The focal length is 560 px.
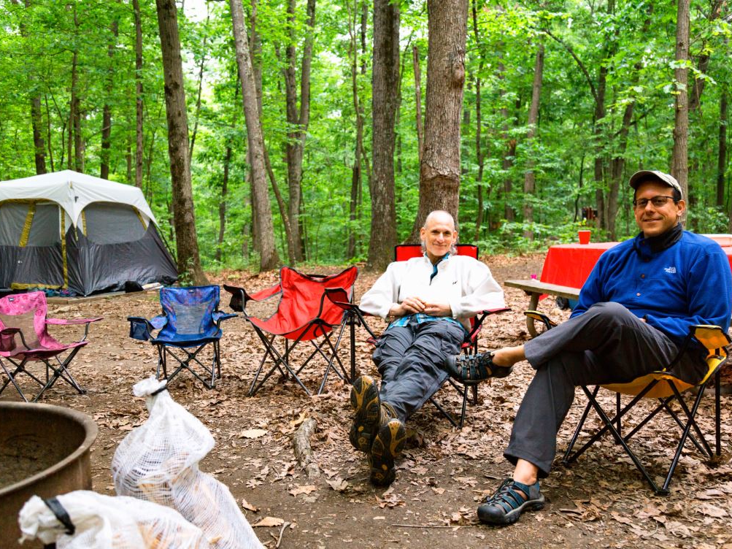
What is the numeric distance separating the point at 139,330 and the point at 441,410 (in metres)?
2.06

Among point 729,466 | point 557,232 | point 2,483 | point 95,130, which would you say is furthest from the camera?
point 95,130

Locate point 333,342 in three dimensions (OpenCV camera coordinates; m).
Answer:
(-0.29, 0.60, 5.02)

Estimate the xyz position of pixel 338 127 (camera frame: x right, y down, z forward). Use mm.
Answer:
(-777, -4133, 15815)

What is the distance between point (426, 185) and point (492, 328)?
155cm

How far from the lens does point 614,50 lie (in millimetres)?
11476

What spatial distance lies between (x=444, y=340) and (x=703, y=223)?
44.5 feet

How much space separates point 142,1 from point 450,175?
30.1 feet

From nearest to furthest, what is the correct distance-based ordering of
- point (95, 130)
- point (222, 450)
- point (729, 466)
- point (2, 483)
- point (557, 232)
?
point (2, 483), point (729, 466), point (222, 450), point (557, 232), point (95, 130)

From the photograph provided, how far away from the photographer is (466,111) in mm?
14133

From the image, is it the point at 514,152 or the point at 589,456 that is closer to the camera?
the point at 589,456

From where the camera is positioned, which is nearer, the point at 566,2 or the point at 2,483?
the point at 2,483

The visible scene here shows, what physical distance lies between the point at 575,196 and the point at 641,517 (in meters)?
13.3

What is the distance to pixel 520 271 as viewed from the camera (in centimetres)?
840

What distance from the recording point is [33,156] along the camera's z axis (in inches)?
591

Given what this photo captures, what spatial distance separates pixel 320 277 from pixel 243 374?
910 millimetres

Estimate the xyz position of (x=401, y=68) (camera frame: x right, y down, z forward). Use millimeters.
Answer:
(877, -5132, 14037)

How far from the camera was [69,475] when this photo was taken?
1274 mm

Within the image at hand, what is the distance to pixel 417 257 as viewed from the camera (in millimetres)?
3535

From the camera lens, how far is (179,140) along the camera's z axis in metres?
7.45

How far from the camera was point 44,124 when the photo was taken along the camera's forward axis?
488 inches

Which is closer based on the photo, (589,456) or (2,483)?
(2,483)

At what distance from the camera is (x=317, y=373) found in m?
4.09
